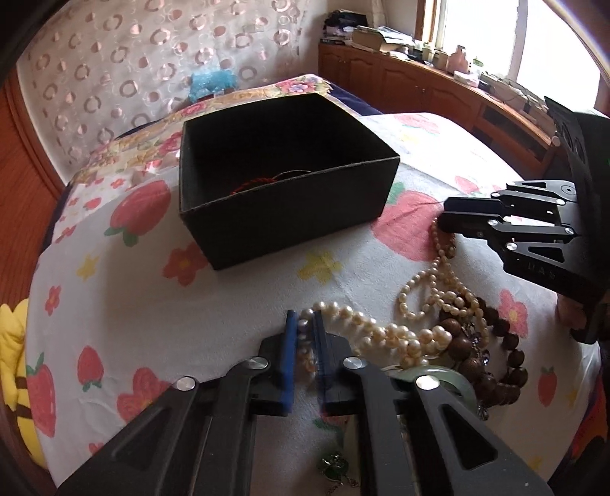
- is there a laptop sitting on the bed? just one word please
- no
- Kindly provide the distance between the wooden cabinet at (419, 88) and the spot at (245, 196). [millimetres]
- roughly 1505 millimeters
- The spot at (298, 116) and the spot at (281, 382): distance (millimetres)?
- roughly 215 millimeters
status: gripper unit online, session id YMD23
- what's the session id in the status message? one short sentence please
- the session id is YMD23.
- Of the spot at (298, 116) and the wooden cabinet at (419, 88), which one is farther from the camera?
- the wooden cabinet at (419, 88)
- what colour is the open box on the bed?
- black
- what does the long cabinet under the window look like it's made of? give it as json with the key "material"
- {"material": "wood"}
